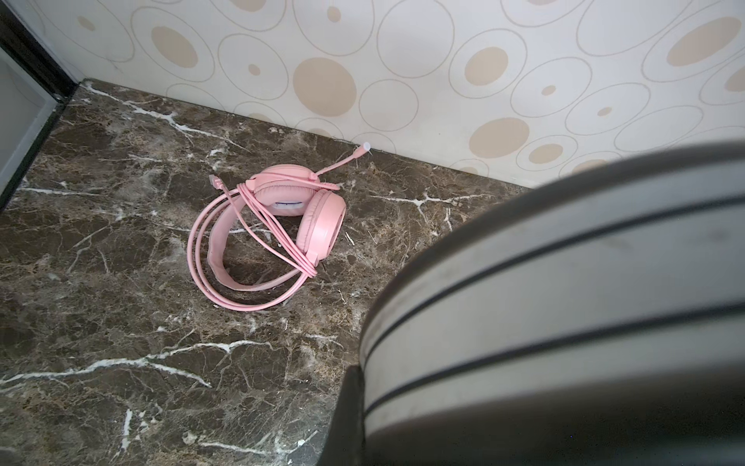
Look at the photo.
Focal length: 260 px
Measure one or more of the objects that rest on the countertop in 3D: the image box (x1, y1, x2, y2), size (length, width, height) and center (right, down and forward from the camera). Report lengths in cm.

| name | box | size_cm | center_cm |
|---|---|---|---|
| pink headset | [187, 143, 371, 311] | [25.7, 18.3, 10.3] | [-13.4, 0.2, 38.4] |

